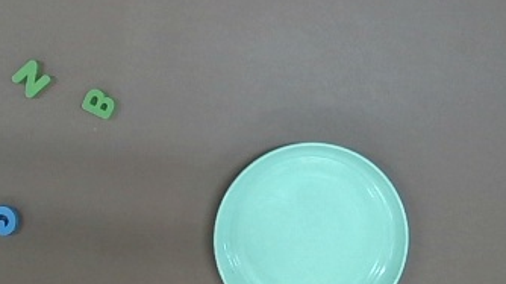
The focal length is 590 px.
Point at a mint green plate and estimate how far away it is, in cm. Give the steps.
Location: (311, 222)
Opposite edges: (215, 239), (408, 239)
Apparent size = 408 − 215 = 193 px
True size ≈ 19.6 cm
Distance from the camera = focal length × true size ÷ apparent size = 590 × 19.6 ÷ 193 = 59.9 cm
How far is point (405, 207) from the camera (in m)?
0.614
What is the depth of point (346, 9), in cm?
60.3
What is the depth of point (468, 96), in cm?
60.9
